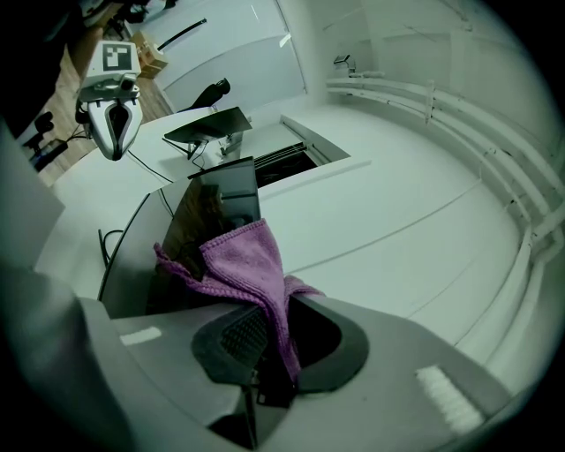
- Find the distance between the spot at pixel (312,144) and the camera. I need it in centimetres. Answer in a sentence.
- From the viewpoint of this photo, the spot at pixel (312,144) is 135 centimeters away.
- Of the spot at pixel (381,266) and the spot at pixel (235,140), which is a longer way from the camera? Answer in a sentence.
- Seen from the camera, of the spot at pixel (381,266) and the spot at pixel (235,140) the further one is the spot at pixel (235,140).
- quick check: the spot at pixel (321,157) or the cloth closer to cam? Answer in a sentence.
- Between the spot at pixel (321,157) and the cloth, the one that comes first in depth is the cloth.
